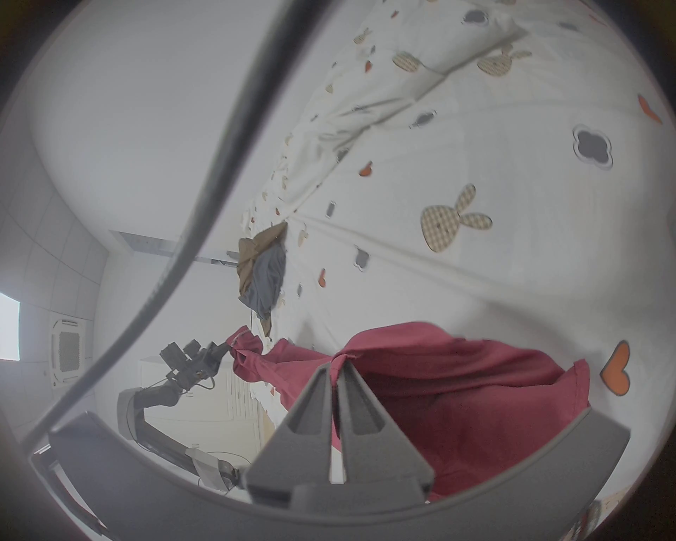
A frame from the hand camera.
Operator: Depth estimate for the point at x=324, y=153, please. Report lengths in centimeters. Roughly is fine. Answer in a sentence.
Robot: From where the picture was taken, the point at x=324, y=153 is about 44 centimeters away.
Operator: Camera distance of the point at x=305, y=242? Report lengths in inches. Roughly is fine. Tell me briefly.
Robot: The point at x=305, y=242 sits 21 inches from the camera.
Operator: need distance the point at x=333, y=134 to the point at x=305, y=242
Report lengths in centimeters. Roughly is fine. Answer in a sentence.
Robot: In the real scene, the point at x=333, y=134 and the point at x=305, y=242 are separated by 31 centimeters, point to point.
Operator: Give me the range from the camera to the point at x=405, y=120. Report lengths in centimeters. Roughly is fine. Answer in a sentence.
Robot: Measured from the camera, the point at x=405, y=120 is 25 centimeters away.
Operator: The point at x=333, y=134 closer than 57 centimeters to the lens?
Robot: yes
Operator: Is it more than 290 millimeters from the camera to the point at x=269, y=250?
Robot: yes
